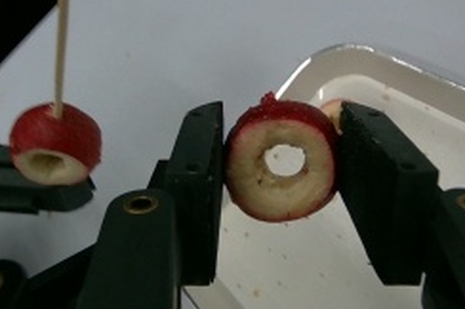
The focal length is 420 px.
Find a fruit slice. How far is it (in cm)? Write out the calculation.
Location: (283, 134)
Edges: (281, 102), (281, 220)
Apparent span = 220 - 102 = 118 px
True span ≈ 2.8 cm
Depth = focal length * true span / apparent span = 420 * 2.8 / 118 = 10.0 cm
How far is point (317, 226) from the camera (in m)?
0.195
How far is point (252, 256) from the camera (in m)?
0.203
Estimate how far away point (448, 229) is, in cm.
6.3
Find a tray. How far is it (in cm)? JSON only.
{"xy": [298, 287], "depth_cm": 18.7}
